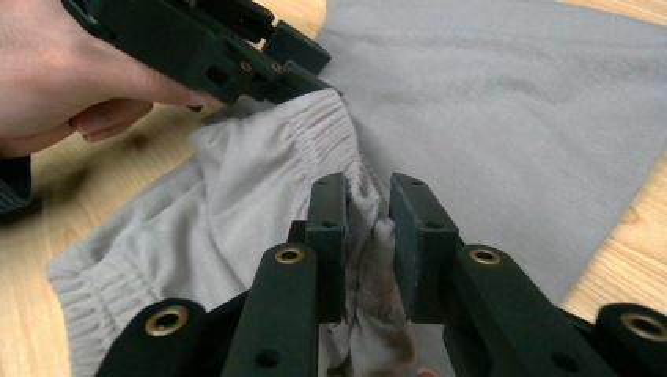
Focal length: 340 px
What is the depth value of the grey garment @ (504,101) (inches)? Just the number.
8.2
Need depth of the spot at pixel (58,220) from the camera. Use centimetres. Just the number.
21.0
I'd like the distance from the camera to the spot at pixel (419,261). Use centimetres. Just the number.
7.7
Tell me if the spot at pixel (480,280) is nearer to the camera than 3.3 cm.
no
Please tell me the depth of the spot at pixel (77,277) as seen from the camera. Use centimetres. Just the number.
17.6
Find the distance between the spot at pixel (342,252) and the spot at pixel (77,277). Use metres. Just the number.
0.170
